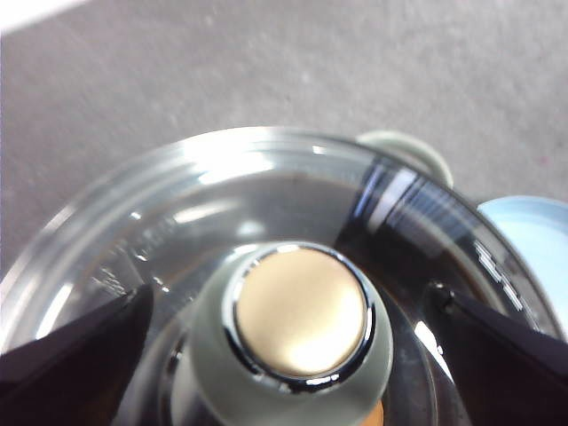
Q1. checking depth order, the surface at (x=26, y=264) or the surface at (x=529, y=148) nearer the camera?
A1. The surface at (x=26, y=264), I think.

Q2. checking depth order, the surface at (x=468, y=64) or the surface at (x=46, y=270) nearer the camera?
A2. The surface at (x=46, y=270), I think.

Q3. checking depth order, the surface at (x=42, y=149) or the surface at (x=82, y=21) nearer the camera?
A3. The surface at (x=42, y=149), I think.

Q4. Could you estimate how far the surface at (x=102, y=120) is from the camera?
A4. That's 39.5 cm.

